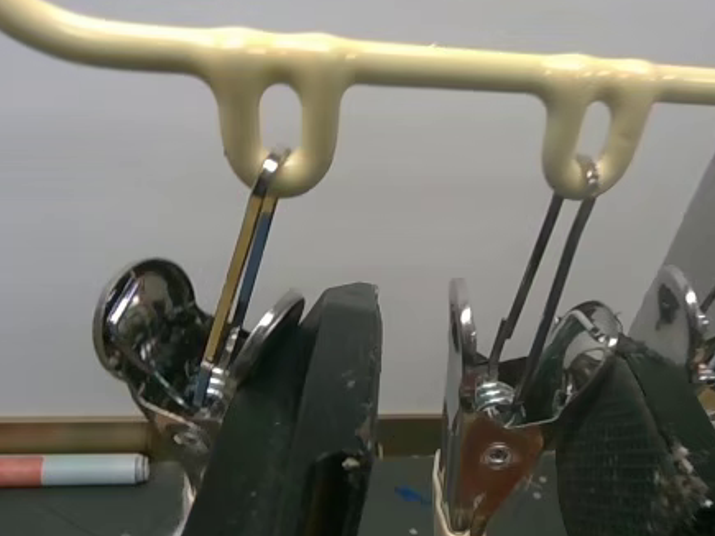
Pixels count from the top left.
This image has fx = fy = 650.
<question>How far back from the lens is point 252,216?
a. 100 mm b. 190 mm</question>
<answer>a</answer>
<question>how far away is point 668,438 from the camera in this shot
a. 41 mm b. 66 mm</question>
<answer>b</answer>
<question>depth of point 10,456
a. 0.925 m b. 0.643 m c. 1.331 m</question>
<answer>a</answer>
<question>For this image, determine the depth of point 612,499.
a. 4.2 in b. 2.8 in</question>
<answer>b</answer>
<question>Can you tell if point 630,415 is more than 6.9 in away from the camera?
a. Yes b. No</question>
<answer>b</answer>
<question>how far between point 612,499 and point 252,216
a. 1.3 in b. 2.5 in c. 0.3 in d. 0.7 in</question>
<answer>b</answer>
